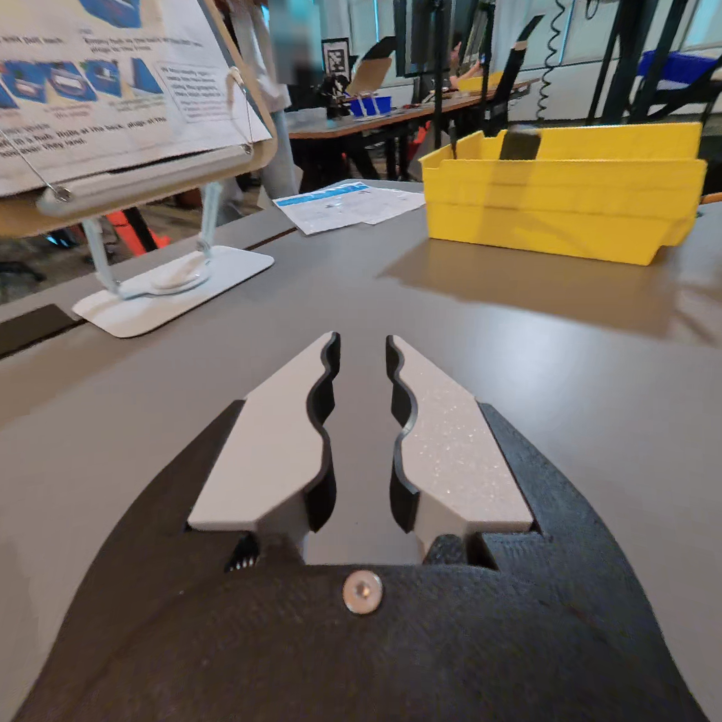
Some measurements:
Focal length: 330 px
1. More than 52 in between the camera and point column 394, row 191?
no
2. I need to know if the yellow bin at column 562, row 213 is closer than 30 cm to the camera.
no
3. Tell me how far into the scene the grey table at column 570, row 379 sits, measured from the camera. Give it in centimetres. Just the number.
24.2
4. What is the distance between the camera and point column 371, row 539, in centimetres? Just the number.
17.3
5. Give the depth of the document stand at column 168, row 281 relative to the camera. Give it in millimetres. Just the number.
438
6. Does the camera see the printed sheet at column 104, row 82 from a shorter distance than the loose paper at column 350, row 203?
yes
